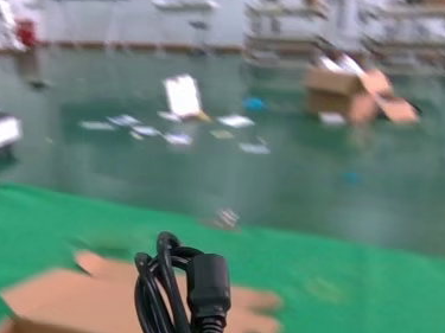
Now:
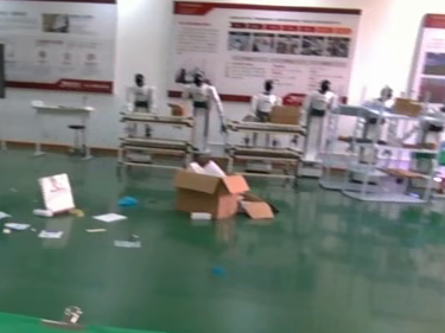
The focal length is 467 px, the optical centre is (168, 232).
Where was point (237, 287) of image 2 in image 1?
[370, 194]
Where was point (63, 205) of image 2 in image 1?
[188, 109]
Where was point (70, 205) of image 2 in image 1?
[196, 109]
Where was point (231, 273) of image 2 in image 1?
[364, 179]
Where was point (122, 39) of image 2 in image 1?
out of view
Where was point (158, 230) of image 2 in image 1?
[284, 133]
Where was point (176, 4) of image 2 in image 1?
out of view
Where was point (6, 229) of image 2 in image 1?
[136, 134]
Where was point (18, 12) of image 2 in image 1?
out of view
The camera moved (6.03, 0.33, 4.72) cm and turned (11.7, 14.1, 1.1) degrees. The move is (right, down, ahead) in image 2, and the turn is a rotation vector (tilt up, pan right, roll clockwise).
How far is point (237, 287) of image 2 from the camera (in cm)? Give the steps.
Same point in image 1: (370, 194)
Lens distortion: small
Without the rotation = (370, 194) rotated by (-11.7, -14.1, -1.1) degrees = (245, 287)
Disparity in x = 245 - 237 = 8 px, too small to triangulate
Depth by eye ~ 297.8 cm
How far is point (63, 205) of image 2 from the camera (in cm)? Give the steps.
Same point in image 1: (188, 109)
Lens distortion: small
Without the rotation = (188, 109) rotated by (-11.7, -14.1, -1.1) degrees = (71, 207)
Disparity in x = 71 - 63 = 8 px, too small to triangulate
Depth by eye ~ 419.6 cm
